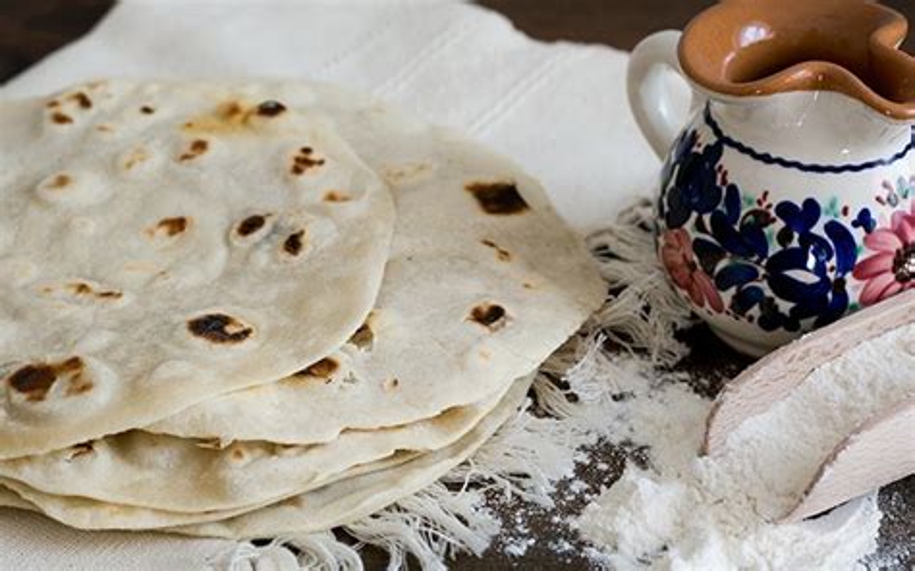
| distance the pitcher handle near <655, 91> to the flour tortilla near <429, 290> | 5 inches. |
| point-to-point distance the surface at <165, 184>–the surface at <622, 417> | 8 inches. |
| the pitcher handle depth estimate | 39 inches. |
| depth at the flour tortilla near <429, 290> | 37 inches. |
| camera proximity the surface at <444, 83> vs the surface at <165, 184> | The surface at <165, 184>. |
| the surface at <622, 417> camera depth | 36 inches. |
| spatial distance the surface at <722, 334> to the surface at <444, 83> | 10 inches. |
